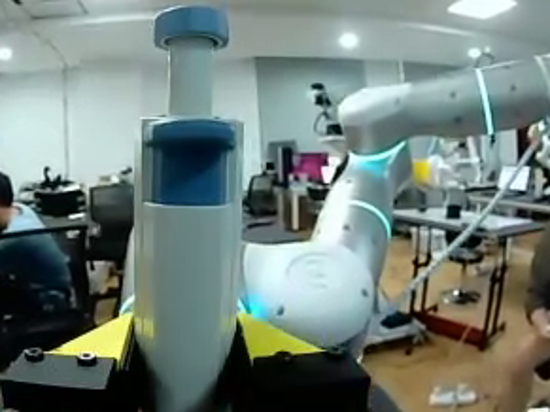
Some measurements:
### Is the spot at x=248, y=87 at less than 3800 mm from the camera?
No.

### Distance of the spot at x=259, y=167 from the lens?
About 217.6 in.

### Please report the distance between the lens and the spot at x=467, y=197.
About 152.2 in.

